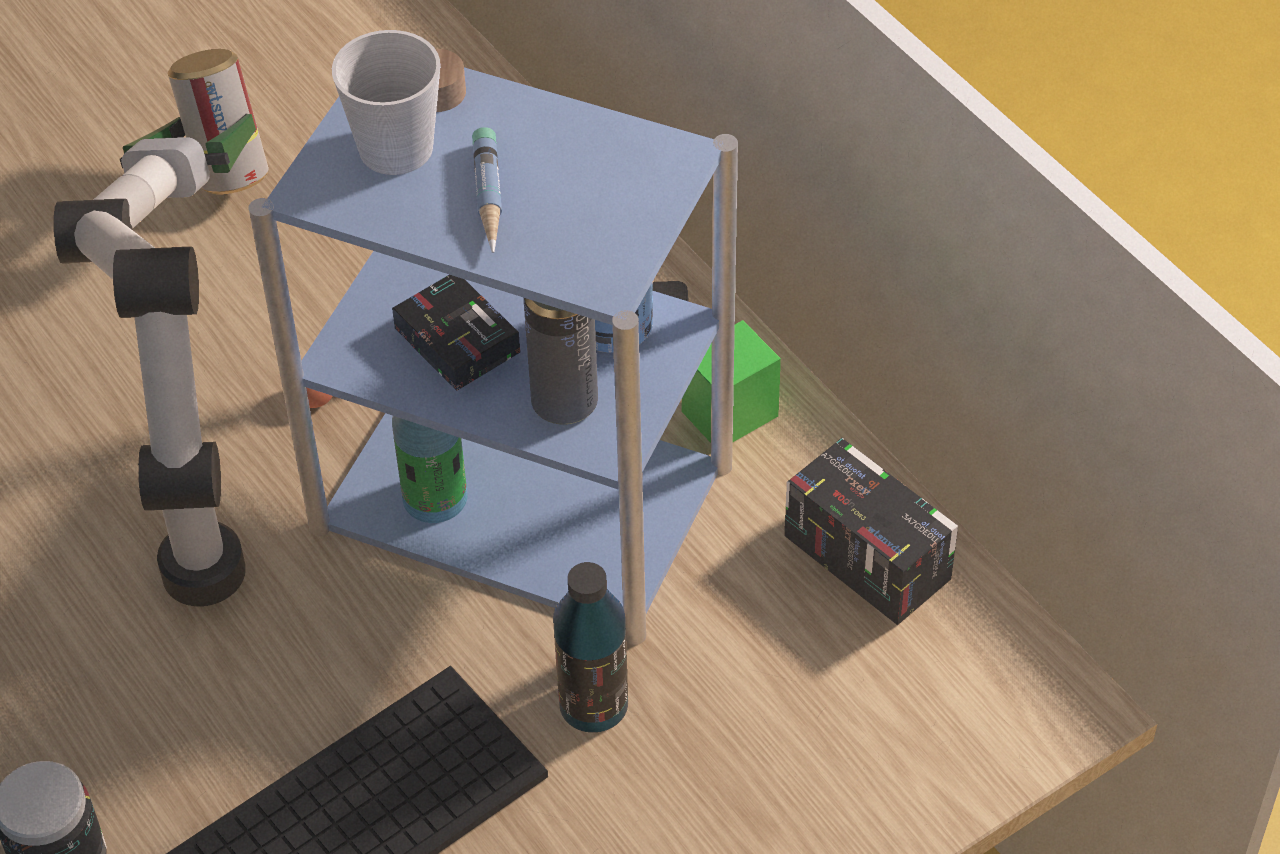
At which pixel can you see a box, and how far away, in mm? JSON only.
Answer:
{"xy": [870, 530], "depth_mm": 2169}

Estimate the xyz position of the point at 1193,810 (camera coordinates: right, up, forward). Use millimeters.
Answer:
(527, -365, 2524)

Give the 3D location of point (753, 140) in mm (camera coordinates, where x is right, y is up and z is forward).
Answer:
(113, 286, 2645)

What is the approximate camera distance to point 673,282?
243.6 centimetres

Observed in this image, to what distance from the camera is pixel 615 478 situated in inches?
80.56

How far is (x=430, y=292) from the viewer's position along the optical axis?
2134 mm

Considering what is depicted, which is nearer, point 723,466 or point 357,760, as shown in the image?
point 357,760

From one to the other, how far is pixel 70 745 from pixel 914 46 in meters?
0.934

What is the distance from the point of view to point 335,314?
2.157m

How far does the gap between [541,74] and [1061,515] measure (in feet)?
2.924

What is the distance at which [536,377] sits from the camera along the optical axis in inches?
80.48

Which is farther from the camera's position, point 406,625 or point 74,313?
point 74,313

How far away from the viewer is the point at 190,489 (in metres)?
2.115

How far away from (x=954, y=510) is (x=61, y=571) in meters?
0.903

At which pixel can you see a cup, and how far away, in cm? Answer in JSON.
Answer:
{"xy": [389, 98], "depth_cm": 200.0}

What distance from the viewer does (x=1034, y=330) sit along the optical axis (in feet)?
7.717

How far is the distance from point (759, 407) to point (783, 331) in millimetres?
492

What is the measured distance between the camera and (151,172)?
2.343 meters

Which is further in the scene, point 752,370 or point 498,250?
point 752,370
